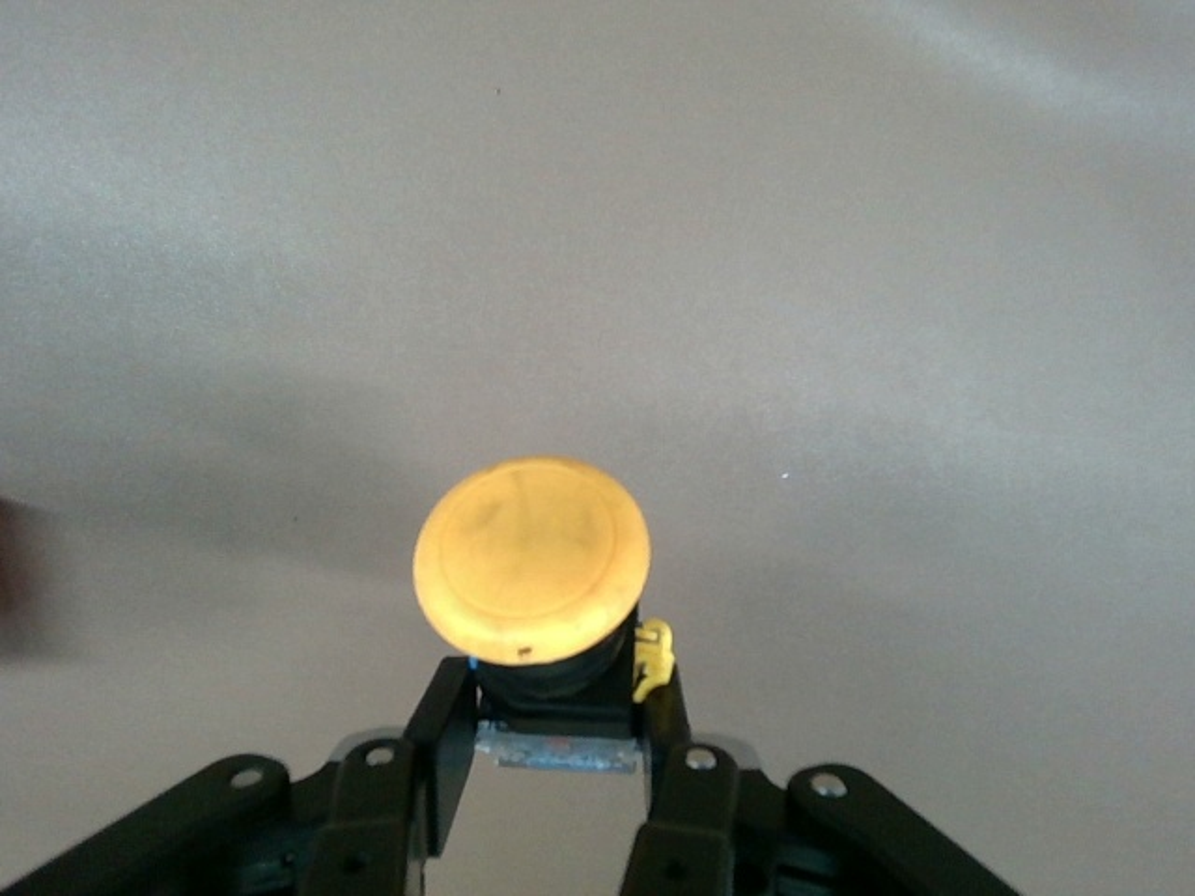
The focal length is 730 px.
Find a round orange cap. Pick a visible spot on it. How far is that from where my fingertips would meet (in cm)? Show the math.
Where the fingertips would meet: pixel (557, 729), depth ≈ 16.4 cm
Round orange cap: pixel (533, 560), depth ≈ 11.7 cm
Forward = object depth - fingertip depth = 11.7 - 16.4 = -4.7 cm
Right of the fingertips ≈ -0.1 cm
Down from the fingertips ≈ -4.5 cm
Total distance = √(forward² + right² + down²) = √((-4.7)² + (-0.1)² + (-4.5)²) = 6.5 cm
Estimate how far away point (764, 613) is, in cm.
31.6
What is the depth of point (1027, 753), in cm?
34.6
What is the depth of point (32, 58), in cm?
24.8
